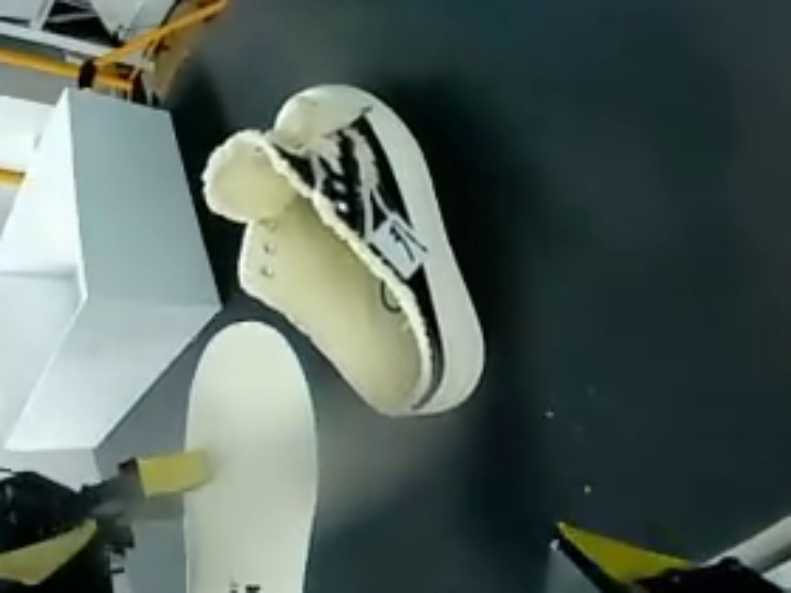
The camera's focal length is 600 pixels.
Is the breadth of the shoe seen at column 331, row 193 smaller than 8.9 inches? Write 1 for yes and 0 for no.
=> 1
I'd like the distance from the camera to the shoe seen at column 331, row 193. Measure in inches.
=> I'd estimate 13.1 inches.
